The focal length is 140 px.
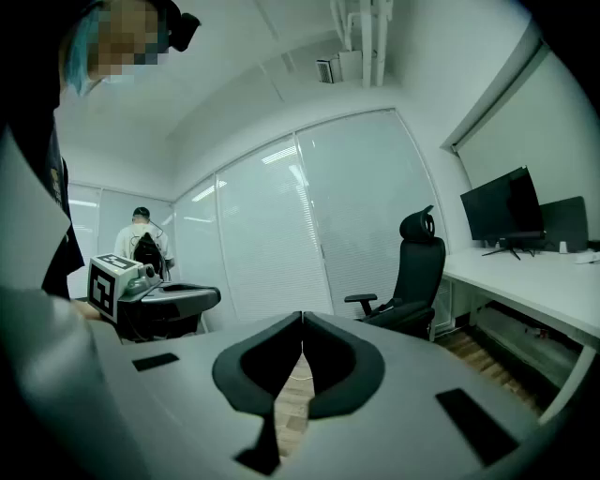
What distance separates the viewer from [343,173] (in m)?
1.279

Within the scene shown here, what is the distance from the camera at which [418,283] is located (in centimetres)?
59.5

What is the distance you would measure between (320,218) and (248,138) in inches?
58.64

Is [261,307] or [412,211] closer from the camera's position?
[412,211]

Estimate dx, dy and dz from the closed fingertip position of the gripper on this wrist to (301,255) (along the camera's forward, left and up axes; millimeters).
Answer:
(1263, -2, -86)

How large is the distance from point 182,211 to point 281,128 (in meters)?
2.063

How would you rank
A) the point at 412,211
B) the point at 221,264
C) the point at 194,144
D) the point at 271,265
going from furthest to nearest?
the point at 194,144
the point at 221,264
the point at 271,265
the point at 412,211

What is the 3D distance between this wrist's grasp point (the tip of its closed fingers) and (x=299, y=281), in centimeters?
131.3

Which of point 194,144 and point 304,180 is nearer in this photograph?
point 304,180

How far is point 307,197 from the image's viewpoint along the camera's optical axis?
4.488ft

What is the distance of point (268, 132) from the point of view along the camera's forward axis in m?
1.517

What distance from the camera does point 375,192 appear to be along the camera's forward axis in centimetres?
119.5

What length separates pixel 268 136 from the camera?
151.5 centimetres

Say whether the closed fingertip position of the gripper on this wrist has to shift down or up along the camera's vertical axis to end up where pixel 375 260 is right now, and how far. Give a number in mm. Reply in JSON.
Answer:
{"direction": "down", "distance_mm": 118}

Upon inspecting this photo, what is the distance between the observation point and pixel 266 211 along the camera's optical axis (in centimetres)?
149.3

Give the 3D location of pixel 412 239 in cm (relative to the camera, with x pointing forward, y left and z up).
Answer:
(72.4, -66.5, 1.0)

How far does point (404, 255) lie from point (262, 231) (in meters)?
1.311

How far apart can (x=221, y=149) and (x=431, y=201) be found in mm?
2692

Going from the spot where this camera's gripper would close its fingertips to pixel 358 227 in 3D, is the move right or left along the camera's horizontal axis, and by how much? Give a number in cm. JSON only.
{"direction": "right", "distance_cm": 52.2}

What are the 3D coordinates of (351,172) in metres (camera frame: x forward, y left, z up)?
(1.259, -0.477, 0.672)

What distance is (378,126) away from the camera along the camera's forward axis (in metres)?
1.173

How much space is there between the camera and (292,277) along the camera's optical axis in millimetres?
1394

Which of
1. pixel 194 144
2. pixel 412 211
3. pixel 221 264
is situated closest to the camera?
pixel 412 211

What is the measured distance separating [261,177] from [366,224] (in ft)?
4.092

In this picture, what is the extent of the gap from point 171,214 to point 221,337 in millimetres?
3123

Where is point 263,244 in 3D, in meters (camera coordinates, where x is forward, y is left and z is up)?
(1.493, 0.408, -0.033)
